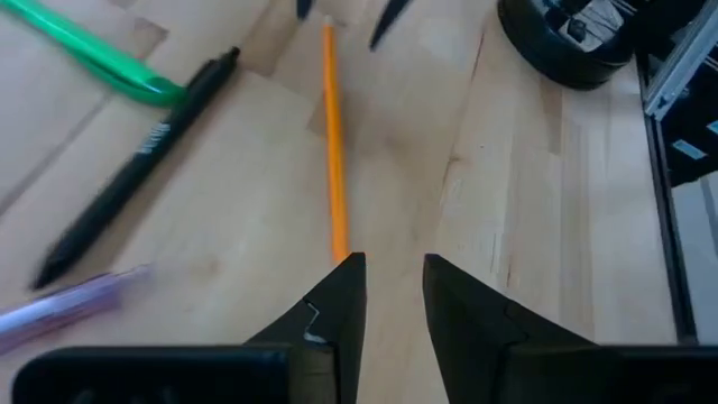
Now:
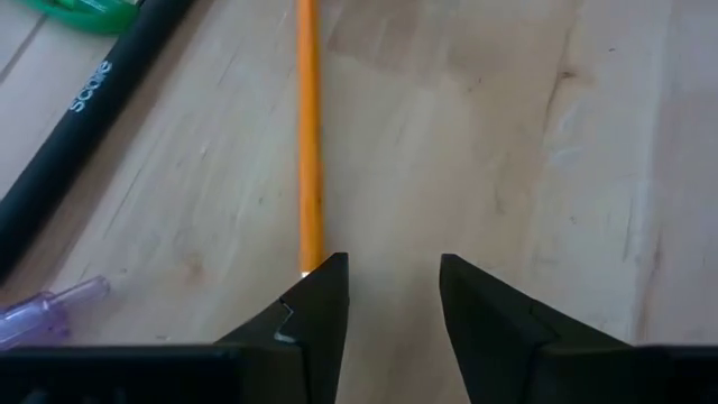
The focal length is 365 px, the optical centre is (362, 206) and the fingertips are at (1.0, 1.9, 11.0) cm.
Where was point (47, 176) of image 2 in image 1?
[119, 194]
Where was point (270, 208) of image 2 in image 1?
[268, 226]
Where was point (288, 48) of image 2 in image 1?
[281, 127]
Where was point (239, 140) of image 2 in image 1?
[248, 181]
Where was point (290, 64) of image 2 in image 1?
[282, 137]
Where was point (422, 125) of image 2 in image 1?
[366, 182]
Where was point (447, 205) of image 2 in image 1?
[382, 234]
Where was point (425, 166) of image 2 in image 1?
[369, 208]
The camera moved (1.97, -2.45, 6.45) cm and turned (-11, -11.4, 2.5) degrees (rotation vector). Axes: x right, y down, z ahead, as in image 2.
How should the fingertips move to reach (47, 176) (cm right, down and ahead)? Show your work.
In image 1: (119, 194)
Lens distortion: small
Without the rotation = (119, 194) rotated by (11, 11.4, -2.5) degrees = (207, 136)
Shift in x = 207 - 47 = 160 px
Pixels from centre = 207 - 362 = -155 px
Depth = (focal length × move right - pixels from centre × move ahead) / shift = (365 × 1.97 - (-155) × 6.45) / 160 = (719.05 - (-999.75)) / 160 = 1718.8 / 160 = 10.7 cm
Right of the camera ≈ -9.4 cm
Down from the camera ≈ -0.9 cm
Offset = (right, down, depth) - fingertips = (-9.4, -0.9, 10.7) - (1.0, 1.9, 11.0) = (-10.4, -2.8, -0.3) cm
Between the fingers? no
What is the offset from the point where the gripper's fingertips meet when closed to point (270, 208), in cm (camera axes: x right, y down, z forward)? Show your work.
In image 1: (268, 226)
Lens distortion: small
Without the rotation = (268, 226) rotated by (11, 11.4, -2.5) degrees = (342, 158)
Shift in x = 342 - 270 = 72 px
Pixels from centre = 342 - 362 = -20 px
Depth = (focal length × move right - pixels from centre × move ahead) / shift = (365 × 1.97 - (-20) × 6.45) / 72 = (719.05 - (-129)) / 72 = 848.05 / 72 = 11.8 cm
Right of the camera = (x - centre x) × depth / focal length = (270 - 362) × 11.8 / 365 = -3.0 cm
Down from the camera = (y - centre y) × depth / focal length = (208 - 206) × 11.8 / 365 = 0.1 cm
Offset = (right, down, depth) - fingertips = (-3.0, 0.1, 11.8) - (1.0, 1.9, 11.0) = (-4.0, -1.8, 0.8) cm
Between the fingers? maybe
